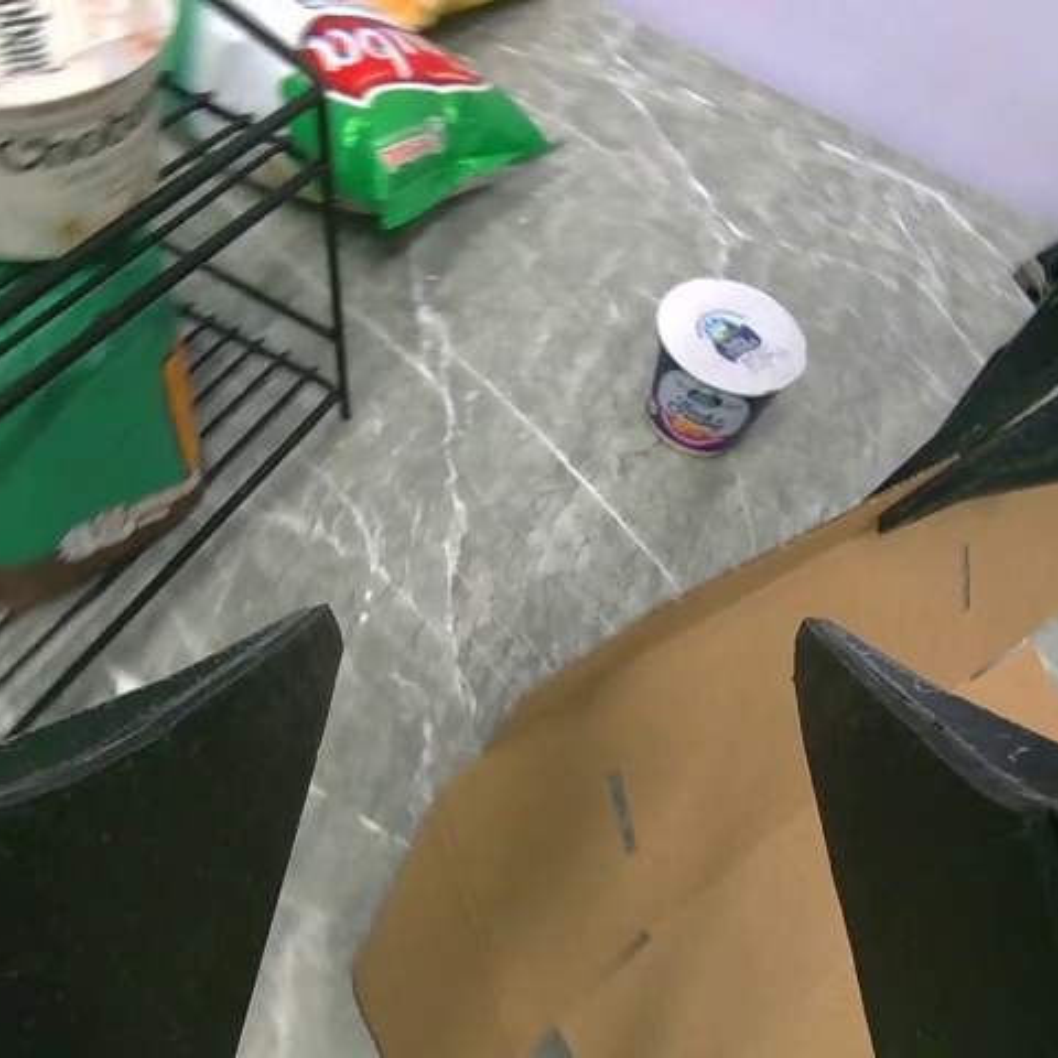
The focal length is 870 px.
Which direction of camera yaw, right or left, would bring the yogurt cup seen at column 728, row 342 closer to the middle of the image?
Right.
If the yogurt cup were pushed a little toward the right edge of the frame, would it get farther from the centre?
Yes.
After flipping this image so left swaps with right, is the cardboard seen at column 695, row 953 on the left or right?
Left.
